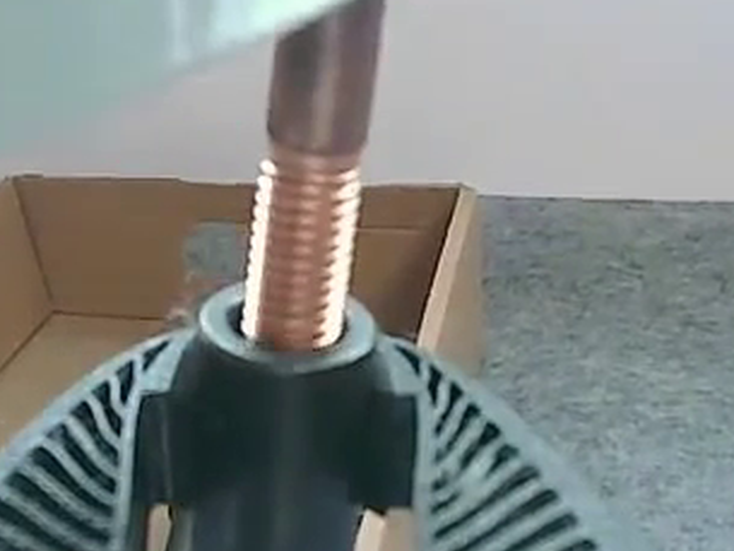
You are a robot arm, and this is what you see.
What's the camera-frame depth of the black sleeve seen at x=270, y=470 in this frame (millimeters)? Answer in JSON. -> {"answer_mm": 113}
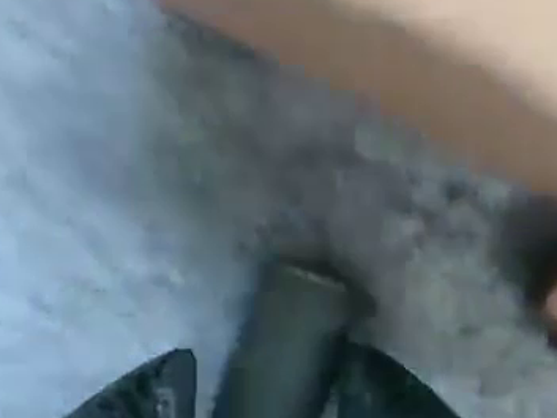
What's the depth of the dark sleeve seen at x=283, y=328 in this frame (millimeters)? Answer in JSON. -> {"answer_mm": 124}
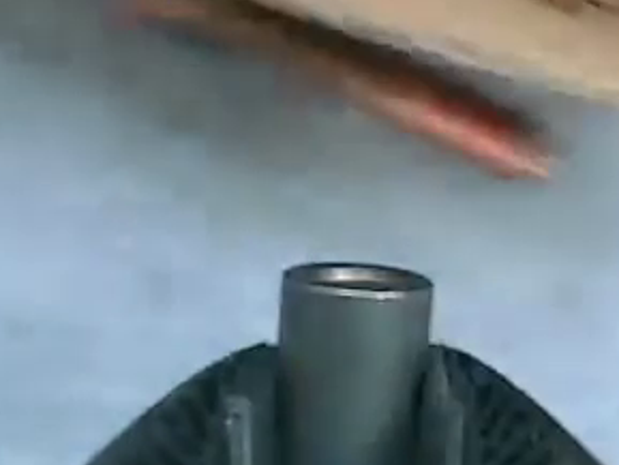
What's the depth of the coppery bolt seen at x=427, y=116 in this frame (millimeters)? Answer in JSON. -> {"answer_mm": 156}
